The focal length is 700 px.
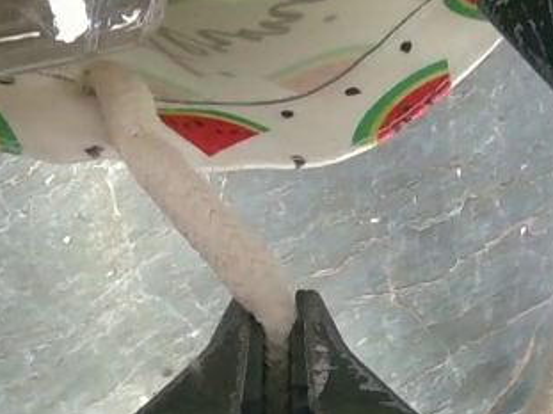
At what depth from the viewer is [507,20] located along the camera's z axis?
0.128 meters

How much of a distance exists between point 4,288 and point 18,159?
0.055 metres

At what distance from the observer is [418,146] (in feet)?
1.201

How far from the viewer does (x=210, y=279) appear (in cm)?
33.1

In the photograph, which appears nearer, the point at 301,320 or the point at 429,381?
the point at 301,320

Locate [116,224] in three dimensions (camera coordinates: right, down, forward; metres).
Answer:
(-0.068, 0.008, 0.297)

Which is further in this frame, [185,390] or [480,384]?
[480,384]

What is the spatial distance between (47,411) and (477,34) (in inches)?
9.83

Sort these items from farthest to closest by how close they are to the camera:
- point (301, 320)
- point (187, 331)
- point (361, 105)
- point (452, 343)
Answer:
point (452, 343) → point (187, 331) → point (361, 105) → point (301, 320)

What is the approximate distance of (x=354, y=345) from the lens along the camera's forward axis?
395 mm

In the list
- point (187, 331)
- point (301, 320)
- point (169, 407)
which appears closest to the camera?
point (169, 407)

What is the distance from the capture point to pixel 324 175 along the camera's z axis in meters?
0.342

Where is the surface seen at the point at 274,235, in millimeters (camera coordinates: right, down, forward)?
(-1, 14, 339)

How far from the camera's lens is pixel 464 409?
18.63 inches

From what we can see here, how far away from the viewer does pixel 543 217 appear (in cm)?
44.1

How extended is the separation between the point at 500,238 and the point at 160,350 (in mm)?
221

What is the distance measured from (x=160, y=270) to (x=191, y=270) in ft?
0.049

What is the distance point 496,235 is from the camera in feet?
1.388

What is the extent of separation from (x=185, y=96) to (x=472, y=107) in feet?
0.821

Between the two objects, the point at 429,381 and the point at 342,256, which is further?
the point at 429,381

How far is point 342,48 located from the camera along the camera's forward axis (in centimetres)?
17.9

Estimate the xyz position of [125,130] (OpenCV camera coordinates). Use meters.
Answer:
(-0.027, -0.014, 0.124)

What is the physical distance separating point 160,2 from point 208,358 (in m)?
0.057
